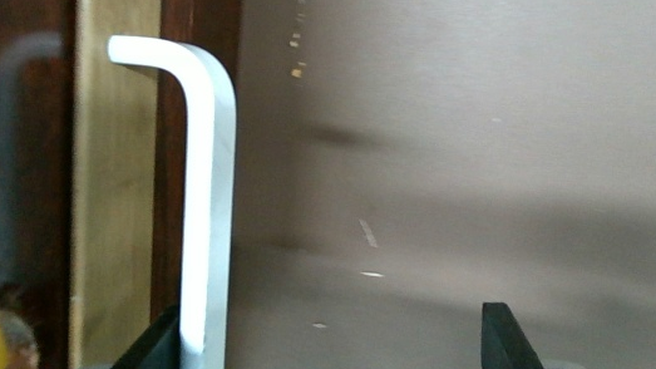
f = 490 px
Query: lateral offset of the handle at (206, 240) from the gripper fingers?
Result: Left: 0.033 m
